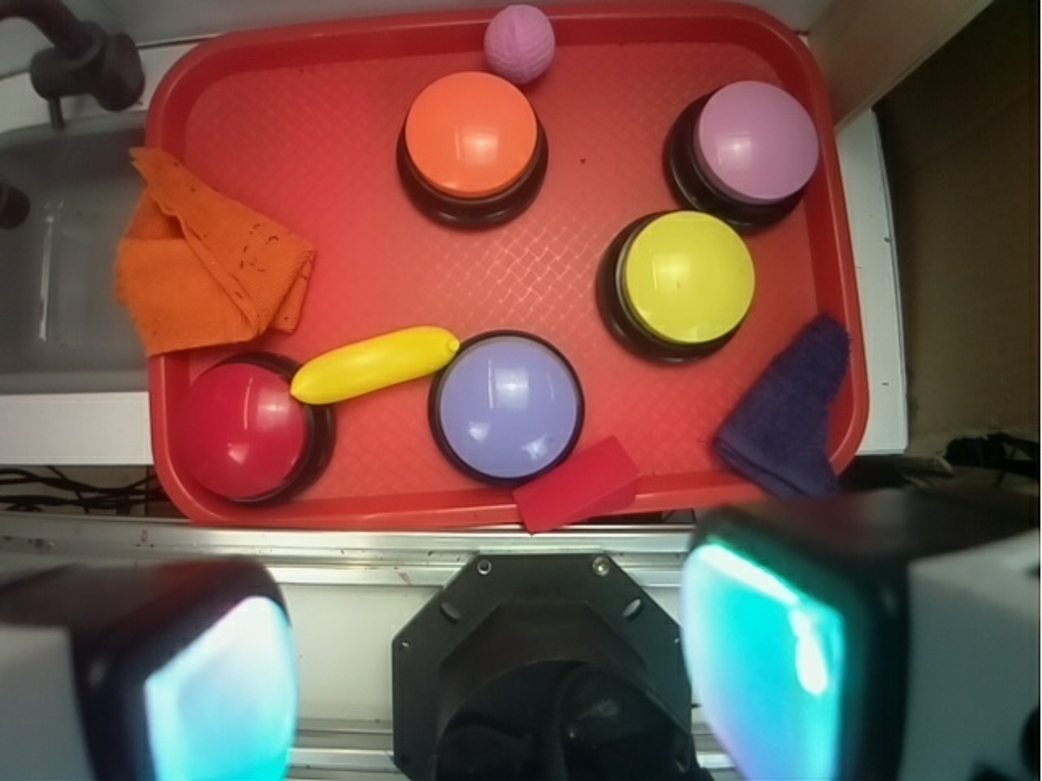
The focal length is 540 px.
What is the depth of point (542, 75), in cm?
32.2
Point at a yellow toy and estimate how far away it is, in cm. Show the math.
Location: (376, 366)
Edge pixels: (292, 389), (458, 339)
Size in the image = √((458 - 292)² + (389 - 339)²) = 173 px
Real size ≈ 9.0 cm
Distance = focal length × real size / size in the image = 540 × 9.0 / 173 = 28.1 cm
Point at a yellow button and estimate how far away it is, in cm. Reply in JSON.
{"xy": [684, 277], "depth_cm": 28.3}
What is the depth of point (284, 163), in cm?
31.6
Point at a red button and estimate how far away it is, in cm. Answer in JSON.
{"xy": [241, 427], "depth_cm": 27.6}
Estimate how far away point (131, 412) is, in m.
0.314
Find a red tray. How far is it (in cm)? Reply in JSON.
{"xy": [328, 147], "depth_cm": 31.7}
